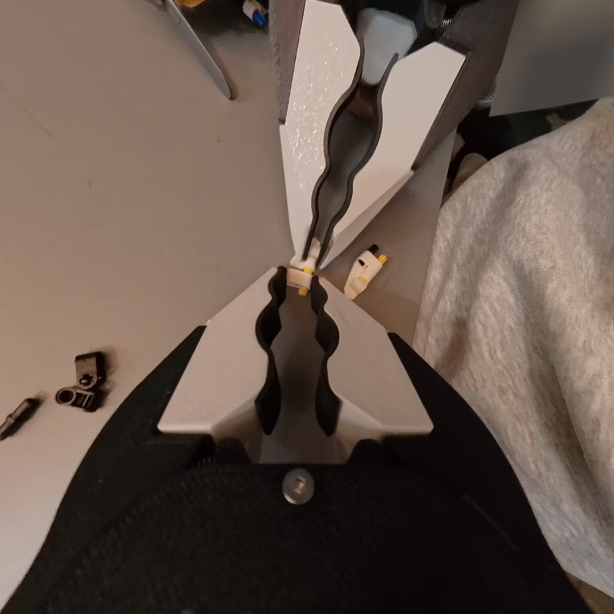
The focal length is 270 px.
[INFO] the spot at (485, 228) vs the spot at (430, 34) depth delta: 87 mm.
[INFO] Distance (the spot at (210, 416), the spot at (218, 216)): 116 mm.
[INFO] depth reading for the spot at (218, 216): 148 mm.
